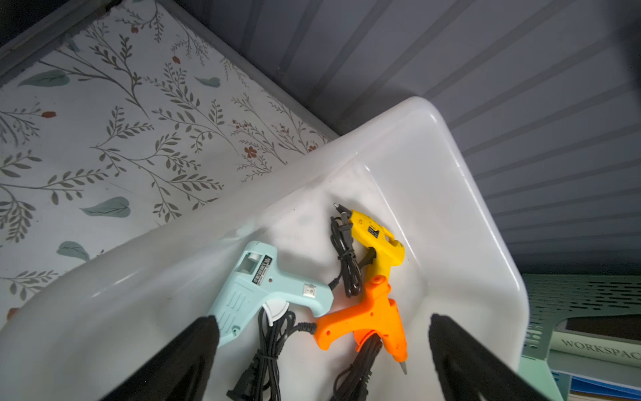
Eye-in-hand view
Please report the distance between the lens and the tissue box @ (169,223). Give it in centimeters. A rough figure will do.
not in view
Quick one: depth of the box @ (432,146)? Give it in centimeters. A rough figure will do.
28
